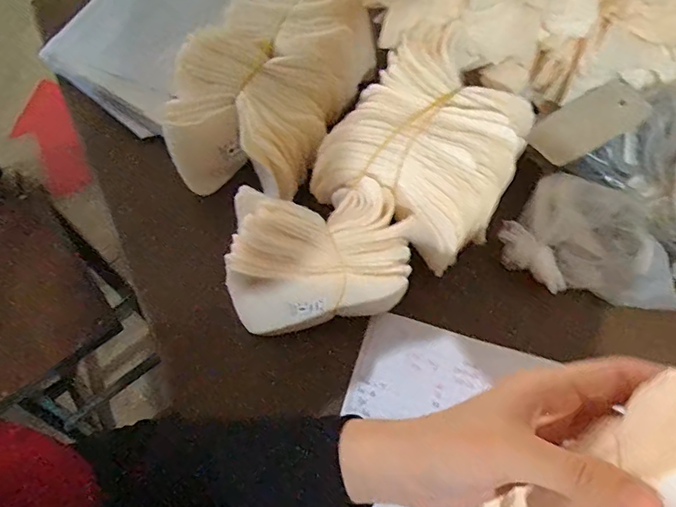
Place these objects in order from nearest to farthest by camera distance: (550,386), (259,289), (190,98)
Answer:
1. (550,386)
2. (259,289)
3. (190,98)

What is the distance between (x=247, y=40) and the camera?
0.43 meters

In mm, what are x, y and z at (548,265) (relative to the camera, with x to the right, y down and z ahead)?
(180, 10, 415)

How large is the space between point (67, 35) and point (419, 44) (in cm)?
39.7

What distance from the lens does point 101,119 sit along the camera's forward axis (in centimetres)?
45.1

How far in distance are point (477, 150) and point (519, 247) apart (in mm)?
102

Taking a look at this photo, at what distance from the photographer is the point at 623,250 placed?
16.30 inches

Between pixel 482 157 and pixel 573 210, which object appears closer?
pixel 482 157

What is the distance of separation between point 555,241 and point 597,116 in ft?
0.42

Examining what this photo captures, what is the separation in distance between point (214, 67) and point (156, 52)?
25.1 centimetres

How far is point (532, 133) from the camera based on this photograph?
45.1 centimetres

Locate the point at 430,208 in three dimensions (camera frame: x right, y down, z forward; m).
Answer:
(0.071, -0.035, 0.371)

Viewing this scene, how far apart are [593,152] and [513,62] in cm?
11.2

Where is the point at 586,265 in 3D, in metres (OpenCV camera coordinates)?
(0.213, 0.010, 0.416)

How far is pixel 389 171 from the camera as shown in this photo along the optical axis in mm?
385

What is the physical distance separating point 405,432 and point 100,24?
0.56 m

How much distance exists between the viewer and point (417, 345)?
40.6 cm

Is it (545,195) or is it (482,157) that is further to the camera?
(545,195)

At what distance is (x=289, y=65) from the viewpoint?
0.42 m

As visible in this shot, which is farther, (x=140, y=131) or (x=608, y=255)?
(x=140, y=131)

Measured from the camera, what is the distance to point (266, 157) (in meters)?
0.40

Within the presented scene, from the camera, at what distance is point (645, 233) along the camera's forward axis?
16.25 inches

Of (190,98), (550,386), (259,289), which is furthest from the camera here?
(190,98)
